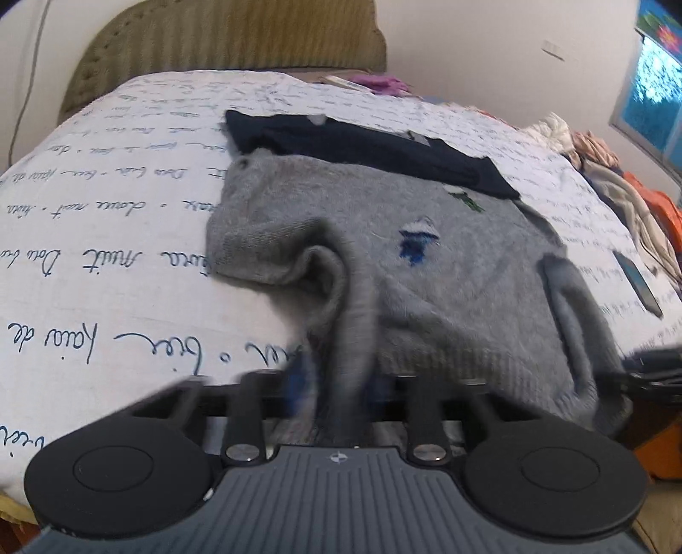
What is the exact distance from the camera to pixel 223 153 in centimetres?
31.1

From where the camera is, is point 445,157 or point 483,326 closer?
point 483,326

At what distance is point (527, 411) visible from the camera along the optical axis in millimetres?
73

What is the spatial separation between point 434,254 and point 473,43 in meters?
2.267

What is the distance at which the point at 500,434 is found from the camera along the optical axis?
6.3 centimetres

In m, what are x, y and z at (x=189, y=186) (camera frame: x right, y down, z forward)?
(-0.130, -0.087, 0.249)

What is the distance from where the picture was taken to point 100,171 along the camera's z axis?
23.9 centimetres

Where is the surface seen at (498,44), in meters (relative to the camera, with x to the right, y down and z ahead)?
(1.099, -1.632, 1.466)

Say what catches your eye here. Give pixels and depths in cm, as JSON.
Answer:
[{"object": "grey knit sweater", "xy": [426, 264], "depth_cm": 23.2}, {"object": "olive headboard", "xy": [230, 38], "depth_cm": 85.0}, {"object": "folded navy garment", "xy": [362, 140], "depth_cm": 36.0}]

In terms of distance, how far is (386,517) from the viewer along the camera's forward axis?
0.044m

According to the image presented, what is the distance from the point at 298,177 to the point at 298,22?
1.327 metres

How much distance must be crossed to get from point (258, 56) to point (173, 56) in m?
0.412

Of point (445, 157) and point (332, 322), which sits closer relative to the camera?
point (332, 322)

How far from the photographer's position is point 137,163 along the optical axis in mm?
262

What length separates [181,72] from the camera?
2.015ft

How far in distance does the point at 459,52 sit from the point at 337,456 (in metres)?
2.442

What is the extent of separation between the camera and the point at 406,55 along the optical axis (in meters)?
1.851

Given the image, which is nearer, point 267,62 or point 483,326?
point 483,326
